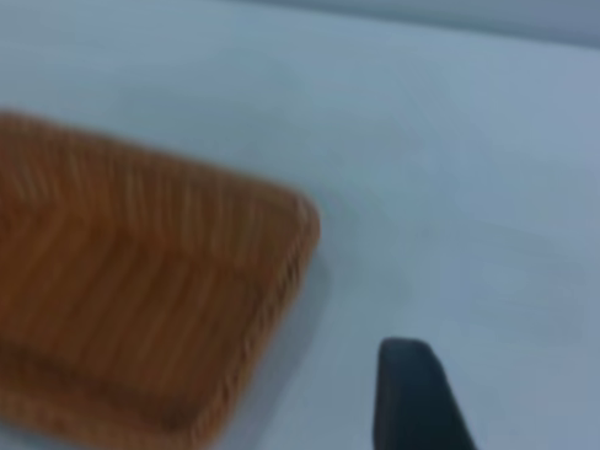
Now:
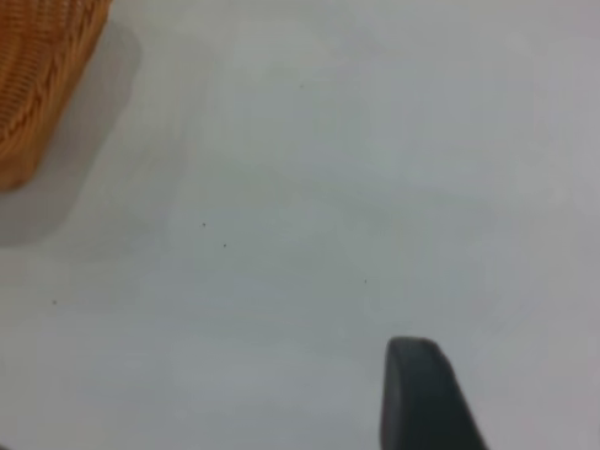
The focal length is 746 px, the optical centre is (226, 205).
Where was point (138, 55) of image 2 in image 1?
[328, 292]
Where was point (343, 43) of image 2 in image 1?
[555, 293]
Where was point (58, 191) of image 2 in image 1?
[241, 447]
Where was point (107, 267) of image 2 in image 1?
out of view
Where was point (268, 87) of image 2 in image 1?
[466, 343]
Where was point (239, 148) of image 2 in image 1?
hidden
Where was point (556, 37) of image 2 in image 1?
out of view
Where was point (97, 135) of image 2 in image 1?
[283, 385]
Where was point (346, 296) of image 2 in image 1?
out of view
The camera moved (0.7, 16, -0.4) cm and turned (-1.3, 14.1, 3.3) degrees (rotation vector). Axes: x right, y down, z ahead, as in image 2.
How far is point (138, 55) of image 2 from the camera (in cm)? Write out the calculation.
Same point in image 1: (328, 292)
Lens distortion: small
Corrected for the turn = (328, 292) rotated by (1.3, -14.1, -3.3) degrees = (148, 274)
Disparity in y = 274 - 55 = 219 px
Pixels from centre = 274 - 205 = 69 px
Depth = (focal length * move down - pixels from centre * move ahead) / disparity = (746 * 16 - 69 * (-0.4)) / 219 = (11936 - (-27.6)) / 219 = 11963.6 / 219 = 54.6 cm
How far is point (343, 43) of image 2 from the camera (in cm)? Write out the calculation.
Same point in image 1: (555, 293)
Lens distortion: small
Corrected for the turn = (555, 293) rotated by (1.3, -14.1, -3.3) degrees = (357, 257)
Disparity in y = 257 - 43 = 214 px
Pixels from centre = 257 - 205 = 52 px
Depth = (focal length * move down - pixels from centre * move ahead) / disparity = (746 * 16 - 52 * (-0.4)) / 214 = (11936 - (-20.8)) / 214 = 11956.8 / 214 = 55.9 cm
